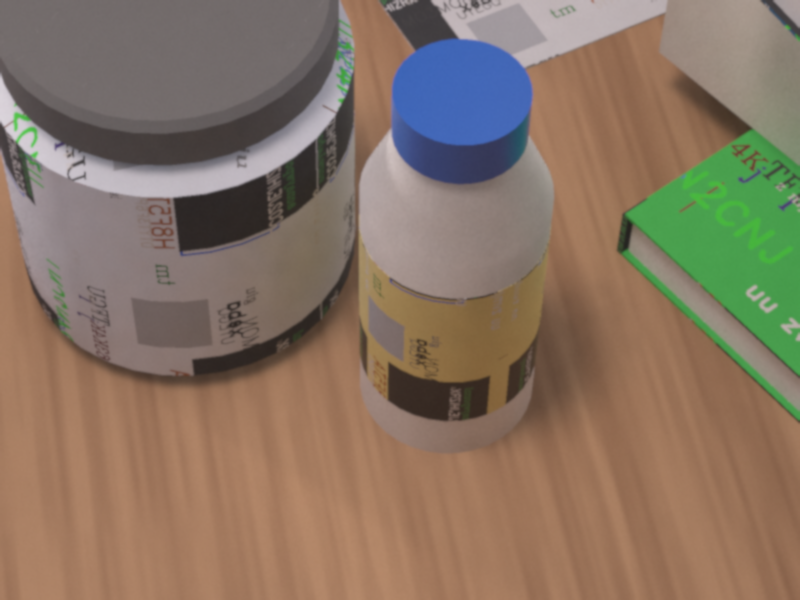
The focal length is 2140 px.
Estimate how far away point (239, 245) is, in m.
0.50
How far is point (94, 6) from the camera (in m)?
0.49
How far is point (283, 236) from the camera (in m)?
0.51
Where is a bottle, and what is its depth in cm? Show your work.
Location: (453, 250)
Edge pixels: (359, 246), (548, 246)
Size in the image = 548 - 359 = 189 px
Real size ≈ 4.3 cm
Depth = focal length · real size / size in the image = 2140 · 4.3 / 189 = 48.7 cm
